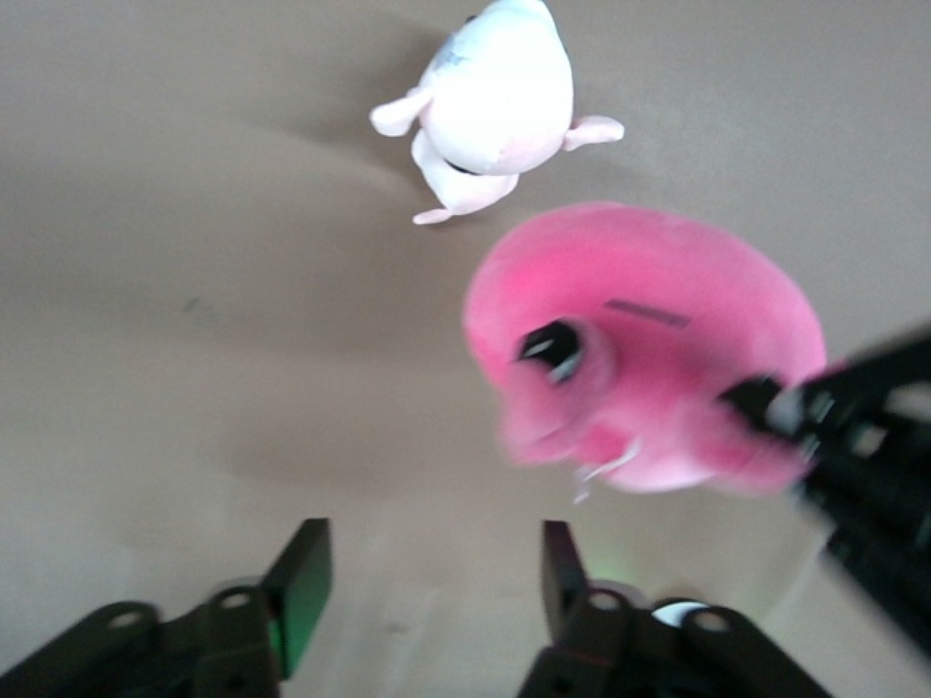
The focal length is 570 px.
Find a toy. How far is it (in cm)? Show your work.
Pixel: (489, 102)
Edge pixels: (448, 38), (519, 174)
Apparent size = sqrt((519 - 448)**2 + (174 - 38)**2) = 153 px
True size ~ 9.4 cm
Distance = focal length * true size / apparent size = 570 * 9.4 / 153 = 35.0 cm
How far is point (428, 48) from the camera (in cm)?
47.0
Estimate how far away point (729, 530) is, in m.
0.708
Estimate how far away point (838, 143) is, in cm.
55.0
